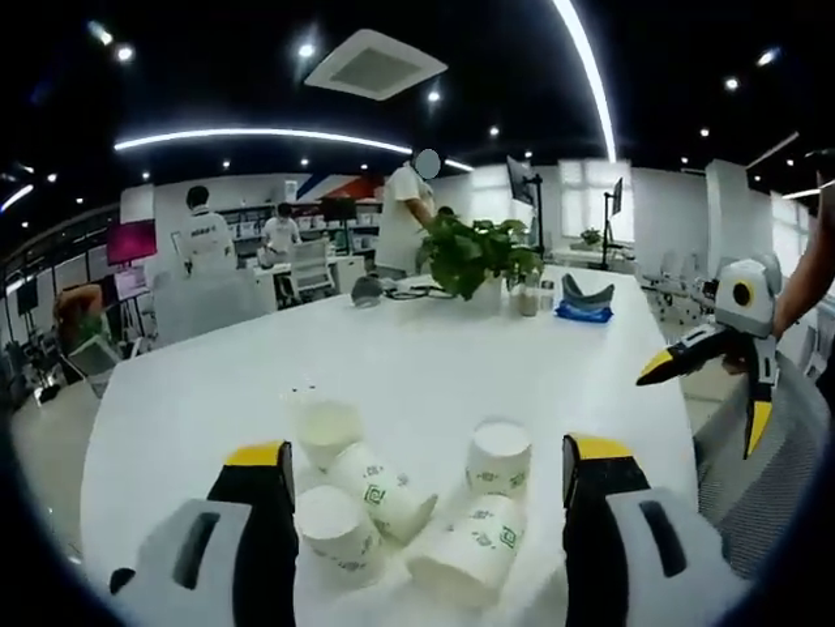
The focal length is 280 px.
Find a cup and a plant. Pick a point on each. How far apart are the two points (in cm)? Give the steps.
Cup: at (398, 508), depth ≈ 17.6 cm
Plant: at (462, 254), depth ≈ 71.3 cm
Gap in the image plane ≈ 33.2 cm
Depth gap = 71.3 − 17.6 = 53.7 cm
Straight-line distance = √(gap in the image plane² + depth gap²) = √(33.2² + 53.7²) = 63.1 cm
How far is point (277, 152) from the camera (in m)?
4.054
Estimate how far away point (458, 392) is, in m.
0.428
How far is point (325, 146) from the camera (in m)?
4.474
